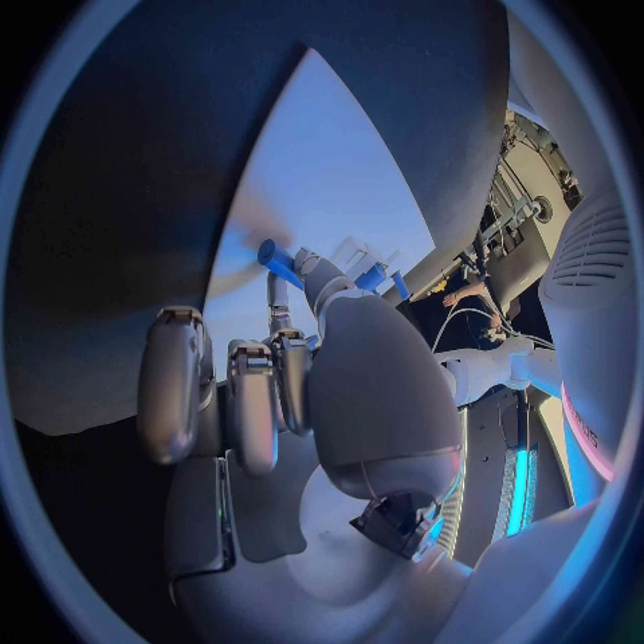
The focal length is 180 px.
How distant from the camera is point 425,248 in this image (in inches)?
11.69

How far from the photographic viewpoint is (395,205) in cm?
14.8

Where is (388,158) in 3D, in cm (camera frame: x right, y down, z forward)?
(4.9, -8.9, 10.0)

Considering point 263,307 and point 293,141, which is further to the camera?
point 263,307

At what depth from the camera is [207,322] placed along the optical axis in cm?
15.0

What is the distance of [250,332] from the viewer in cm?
21.2

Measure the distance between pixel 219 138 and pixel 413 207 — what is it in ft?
0.607

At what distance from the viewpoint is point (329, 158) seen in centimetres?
8.5

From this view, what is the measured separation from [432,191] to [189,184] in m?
0.218

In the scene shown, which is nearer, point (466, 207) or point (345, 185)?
point (345, 185)

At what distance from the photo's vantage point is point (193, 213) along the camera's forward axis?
74 mm

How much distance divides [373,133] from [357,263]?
0.105m

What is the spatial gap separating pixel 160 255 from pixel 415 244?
309mm

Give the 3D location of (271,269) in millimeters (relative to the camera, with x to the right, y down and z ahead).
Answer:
(-30, -28, 117)

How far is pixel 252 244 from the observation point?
0.111m

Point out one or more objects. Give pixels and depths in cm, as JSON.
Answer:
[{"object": "task board", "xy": [336, 176], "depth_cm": 9.7}]

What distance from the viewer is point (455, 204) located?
0.680ft

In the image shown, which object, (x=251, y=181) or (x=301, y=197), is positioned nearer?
(x=251, y=181)
